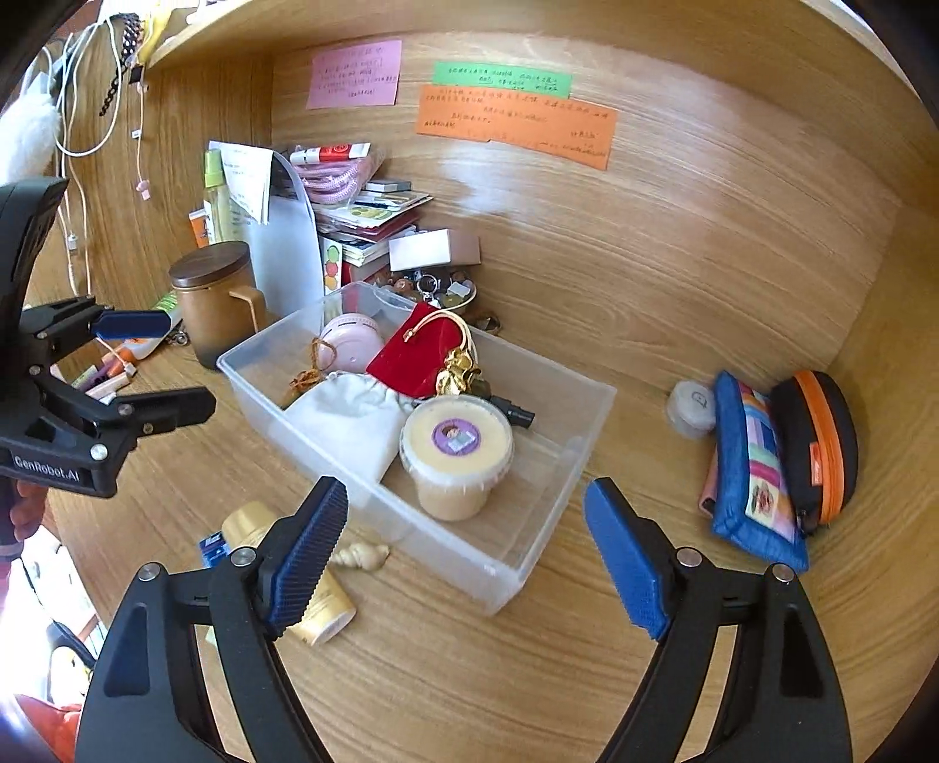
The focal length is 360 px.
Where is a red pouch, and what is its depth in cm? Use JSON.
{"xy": [409, 367], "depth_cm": 27.3}
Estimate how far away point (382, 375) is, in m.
0.275
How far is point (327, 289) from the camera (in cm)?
35.1
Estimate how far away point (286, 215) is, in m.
0.307
